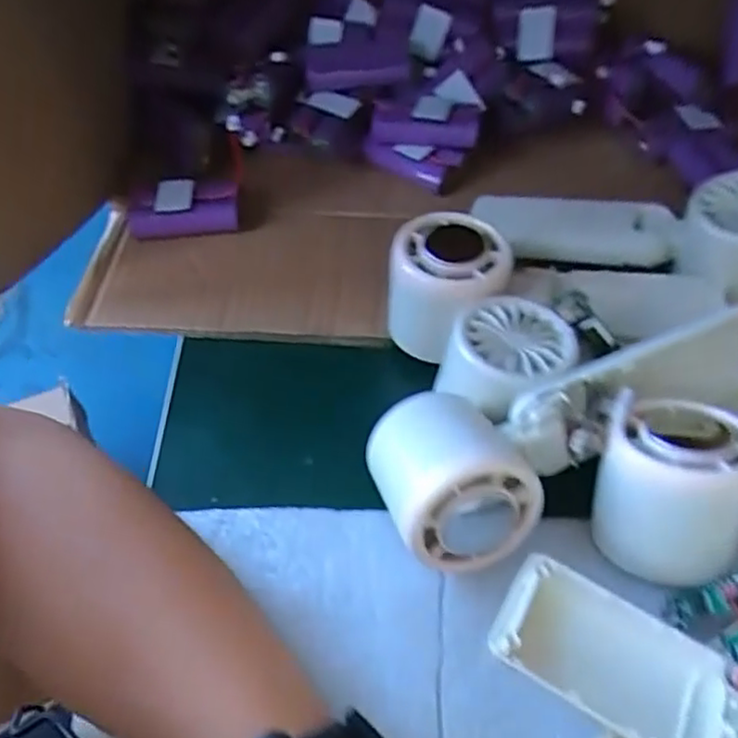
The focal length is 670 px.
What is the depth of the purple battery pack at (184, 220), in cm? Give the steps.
Opposite edges: (127, 211), (239, 206)
Real size ≈ 6.8 cm
Size in the image = sqrt((239 - 127)^2 + (211 - 206)^2) = 112 px
Distance = focal length * real size / size in the image = 670 * 6.8 / 112 = 40.7 cm
